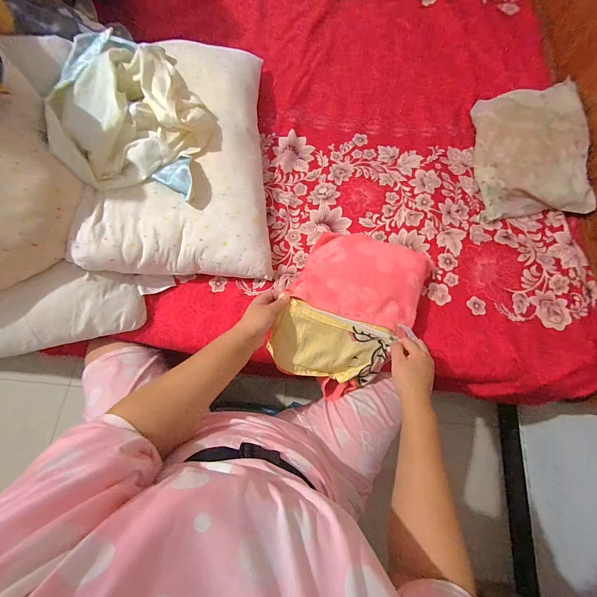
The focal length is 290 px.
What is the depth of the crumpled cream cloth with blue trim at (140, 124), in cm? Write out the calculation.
Opposite edges: (44, 116), (215, 116)
Real size: about 36.8 cm
Size in pixels = 215 - 44 = 171 px
Distance = focal length * real size / size in pixels = 290 * 36.8 / 171 = 62.4 cm
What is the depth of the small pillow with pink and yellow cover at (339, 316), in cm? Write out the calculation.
Opposite edges: (415, 250), (324, 398)
Real size: about 36.0 cm
Size in pixels = sqrt((415 - 324)^2 + (398 - 250)^2) = 174 px
Distance = focal length * real size / size in pixels = 290 * 36.0 / 174 = 60.0 cm
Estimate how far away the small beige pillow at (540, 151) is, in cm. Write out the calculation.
Opposite edges: (525, 89), (537, 213)
Real size: about 32.2 cm
Size in pixels = sqrt((537 - 525)^2 + (213 - 89)^2) = 125 px
Distance = focal length * real size / size in pixels = 290 * 32.2 / 125 = 74.7 cm
